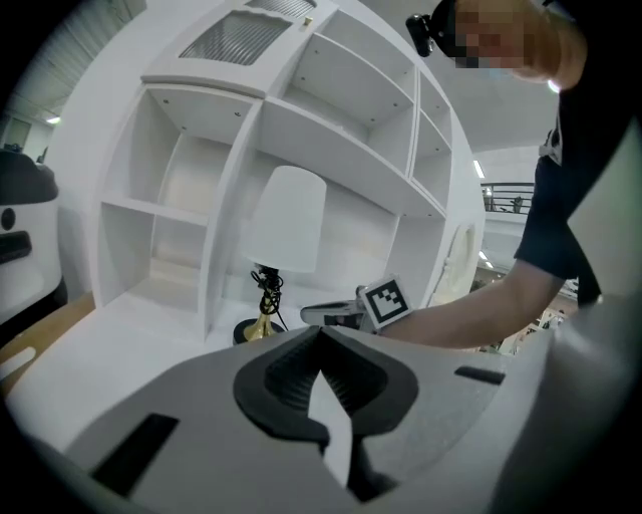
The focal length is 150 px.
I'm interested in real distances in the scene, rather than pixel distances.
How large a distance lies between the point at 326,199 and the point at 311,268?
0.370m

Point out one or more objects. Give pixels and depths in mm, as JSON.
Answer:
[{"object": "lamp", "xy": [289, 222], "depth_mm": 231}]

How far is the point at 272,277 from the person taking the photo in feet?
0.980

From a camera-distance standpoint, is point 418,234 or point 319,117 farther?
point 418,234

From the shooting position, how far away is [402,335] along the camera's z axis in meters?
0.193

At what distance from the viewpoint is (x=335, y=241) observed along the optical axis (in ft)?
1.950

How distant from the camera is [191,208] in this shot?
1.223 ft

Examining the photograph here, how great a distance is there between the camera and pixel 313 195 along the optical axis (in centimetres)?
24.7

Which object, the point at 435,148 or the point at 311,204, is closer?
the point at 311,204

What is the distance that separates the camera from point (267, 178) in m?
0.453

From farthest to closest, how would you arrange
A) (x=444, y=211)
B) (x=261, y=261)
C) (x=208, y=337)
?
(x=444, y=211), (x=208, y=337), (x=261, y=261)

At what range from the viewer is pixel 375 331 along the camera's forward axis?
0.213 m

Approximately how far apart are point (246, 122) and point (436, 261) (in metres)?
0.717

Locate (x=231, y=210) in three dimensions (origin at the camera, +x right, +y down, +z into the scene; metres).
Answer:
(-0.206, -0.106, 0.307)

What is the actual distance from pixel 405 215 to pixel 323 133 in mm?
546

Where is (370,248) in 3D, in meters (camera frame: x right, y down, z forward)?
(0.224, -0.037, 0.670)

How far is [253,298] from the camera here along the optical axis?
49.0 centimetres

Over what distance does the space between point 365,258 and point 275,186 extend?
53.2 cm
